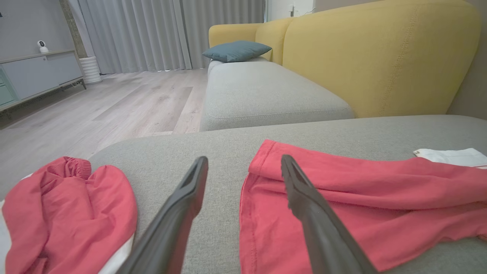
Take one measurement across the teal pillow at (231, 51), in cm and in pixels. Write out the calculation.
Real size ~ 63.5 cm
Endpoints: (203, 55), (270, 47)
Size in pixels = sqrt((270 - 203)**2 + (55 - 47)**2) = 67 px
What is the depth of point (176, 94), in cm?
206.9
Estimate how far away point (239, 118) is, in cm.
62.4
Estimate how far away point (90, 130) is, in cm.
133.8
